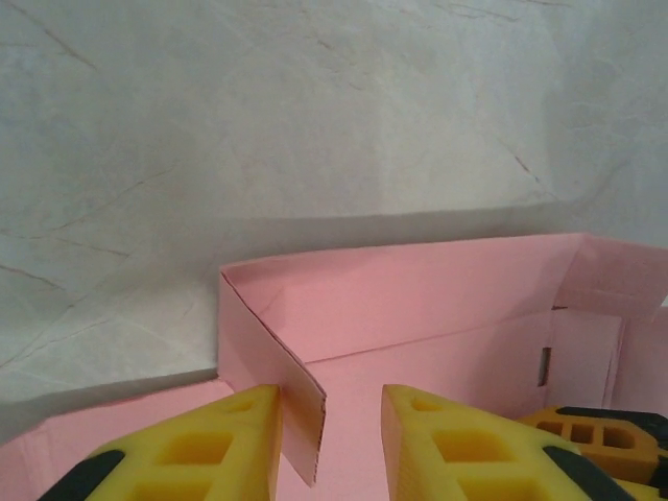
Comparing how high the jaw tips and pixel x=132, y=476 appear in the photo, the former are higher.
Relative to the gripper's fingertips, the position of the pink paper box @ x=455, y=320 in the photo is higher.
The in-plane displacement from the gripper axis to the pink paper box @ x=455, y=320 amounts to 0.049 meters right and 0.021 meters down.
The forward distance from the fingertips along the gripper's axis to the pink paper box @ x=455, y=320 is 0.062 meters.
